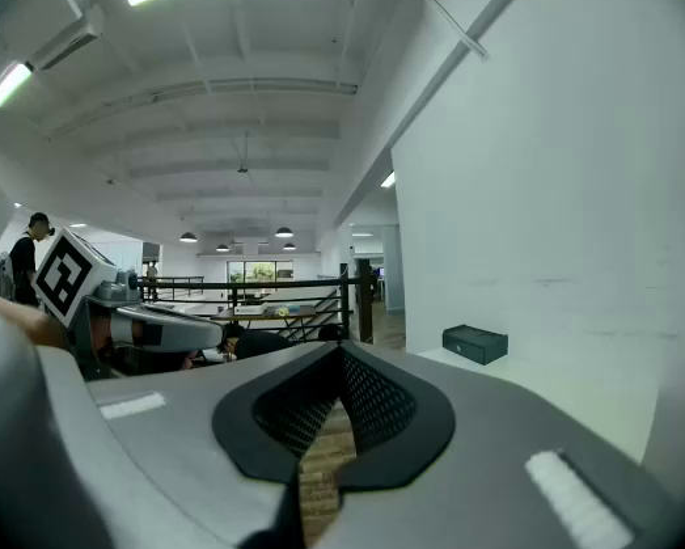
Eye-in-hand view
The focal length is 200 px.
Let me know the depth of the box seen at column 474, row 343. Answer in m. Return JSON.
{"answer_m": 0.65}

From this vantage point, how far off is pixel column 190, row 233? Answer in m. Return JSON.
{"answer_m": 4.47}

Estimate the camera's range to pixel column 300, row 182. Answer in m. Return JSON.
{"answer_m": 4.33}

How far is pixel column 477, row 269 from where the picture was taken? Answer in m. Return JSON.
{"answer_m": 0.77}

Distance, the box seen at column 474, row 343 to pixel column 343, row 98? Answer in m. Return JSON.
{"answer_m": 3.13}

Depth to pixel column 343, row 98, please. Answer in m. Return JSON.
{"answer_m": 2.13}

